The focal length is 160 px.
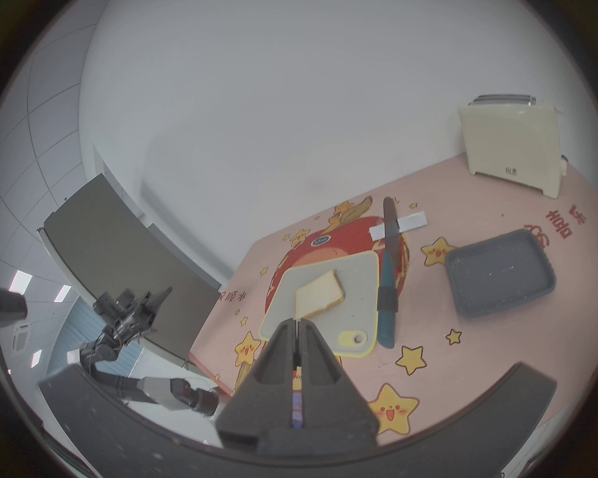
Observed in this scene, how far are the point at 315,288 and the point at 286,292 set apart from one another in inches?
3.81

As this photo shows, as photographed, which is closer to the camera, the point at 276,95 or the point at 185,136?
the point at 276,95

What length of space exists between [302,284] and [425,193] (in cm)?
36.7

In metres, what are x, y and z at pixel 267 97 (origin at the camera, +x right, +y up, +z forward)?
(-0.091, 0.412, 0.372)

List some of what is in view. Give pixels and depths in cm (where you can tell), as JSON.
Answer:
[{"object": "knife", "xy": [388, 274], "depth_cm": 19.5}, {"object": "cream toaster", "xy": [513, 145]}, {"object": "dark grey tray-like plate", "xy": [500, 270]}]

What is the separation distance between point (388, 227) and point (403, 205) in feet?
0.492

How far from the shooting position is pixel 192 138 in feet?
1.693

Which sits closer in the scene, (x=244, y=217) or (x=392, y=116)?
(x=392, y=116)

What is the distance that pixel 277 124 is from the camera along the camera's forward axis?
42.4 cm

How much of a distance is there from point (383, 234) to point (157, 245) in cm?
104.8

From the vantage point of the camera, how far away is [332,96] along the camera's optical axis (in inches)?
13.13

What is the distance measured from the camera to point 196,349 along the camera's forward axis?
1.397 feet

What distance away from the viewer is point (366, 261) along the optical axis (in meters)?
0.299

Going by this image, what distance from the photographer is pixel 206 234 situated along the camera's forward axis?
93.4 centimetres

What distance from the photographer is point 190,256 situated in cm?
125.5

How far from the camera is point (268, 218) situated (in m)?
0.694

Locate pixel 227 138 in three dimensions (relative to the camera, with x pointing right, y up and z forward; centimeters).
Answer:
(-25.2, 35.6, 49.3)
